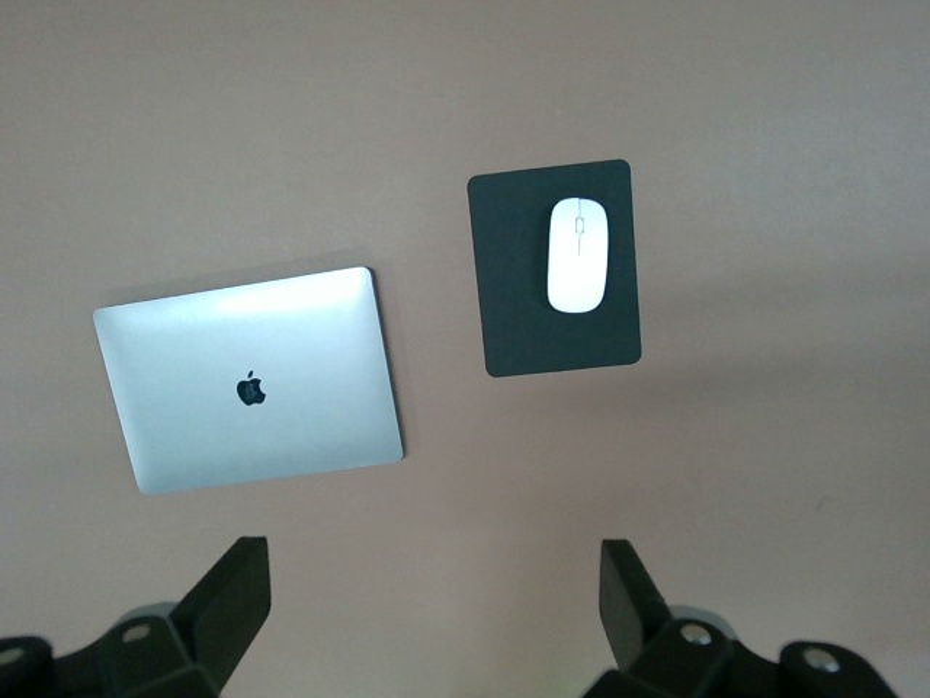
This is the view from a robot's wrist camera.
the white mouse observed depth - 56.0 cm
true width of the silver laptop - 21.0 cm
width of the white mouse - 5.7 cm
